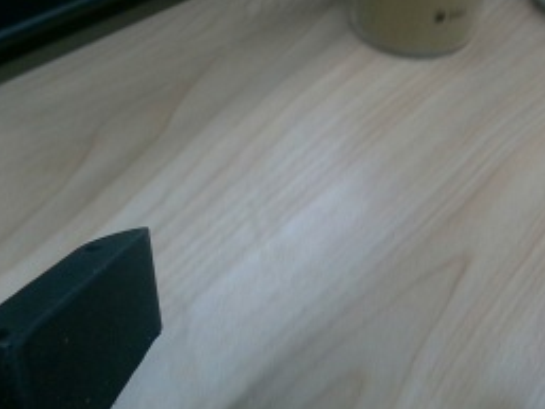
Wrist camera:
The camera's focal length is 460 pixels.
How far does pixel [145, 70] lie from the point of view of this shot? Use centimetres.
20.2 cm
I want to know how far the point at pixel [420, 3] is from the camera. Use centimetres.
17.6 cm
Is pixel [272, 172] in excess of 7 cm from the lens?
yes
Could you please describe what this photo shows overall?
The photo looks down at a pale surface with a wood-grain pattern, most of which is empty. A dark gripper finger reaches in at the lower left, and the bottom of a tan, rounded container is visible at the top right. There is also a dark object along the top-left corner.
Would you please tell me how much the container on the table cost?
I'm sorry, but the photo doesn't show what it cost.
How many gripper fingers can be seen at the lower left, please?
There is one gripper finger in view there.
